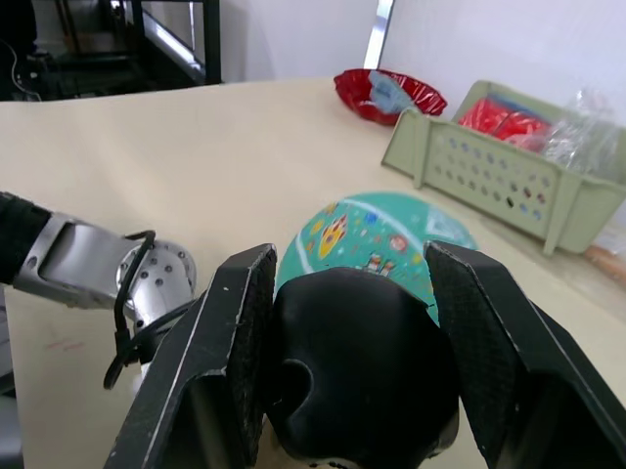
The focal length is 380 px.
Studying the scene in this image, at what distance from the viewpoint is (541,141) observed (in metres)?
0.55

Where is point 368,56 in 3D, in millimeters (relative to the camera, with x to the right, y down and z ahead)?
(153, -487, 1046)

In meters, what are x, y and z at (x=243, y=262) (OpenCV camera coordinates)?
(-0.015, 0.006, 0.080)

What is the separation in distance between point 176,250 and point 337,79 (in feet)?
2.03

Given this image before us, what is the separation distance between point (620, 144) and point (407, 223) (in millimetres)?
441

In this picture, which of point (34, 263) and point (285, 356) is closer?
point (285, 356)

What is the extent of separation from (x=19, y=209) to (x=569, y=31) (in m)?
0.82

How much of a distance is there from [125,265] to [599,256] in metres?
0.56

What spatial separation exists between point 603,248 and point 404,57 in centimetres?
65.8

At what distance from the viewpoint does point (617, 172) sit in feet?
1.64

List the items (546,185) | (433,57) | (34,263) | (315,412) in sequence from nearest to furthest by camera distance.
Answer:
(315,412) → (34,263) → (546,185) → (433,57)

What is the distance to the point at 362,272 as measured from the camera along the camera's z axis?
8.9 cm

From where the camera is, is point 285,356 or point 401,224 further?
point 401,224

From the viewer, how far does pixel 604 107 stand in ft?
2.06

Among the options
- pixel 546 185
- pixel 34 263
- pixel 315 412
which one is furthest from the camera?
pixel 546 185

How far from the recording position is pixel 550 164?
461 mm

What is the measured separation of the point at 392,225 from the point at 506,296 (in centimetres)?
20.7

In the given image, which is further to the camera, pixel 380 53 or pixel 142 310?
pixel 380 53

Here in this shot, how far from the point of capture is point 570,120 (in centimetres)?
54.5

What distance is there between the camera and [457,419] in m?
0.08

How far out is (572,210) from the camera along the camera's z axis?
0.46m

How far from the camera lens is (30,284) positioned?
0.876 ft

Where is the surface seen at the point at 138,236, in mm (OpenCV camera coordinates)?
(-148, 4, 323)
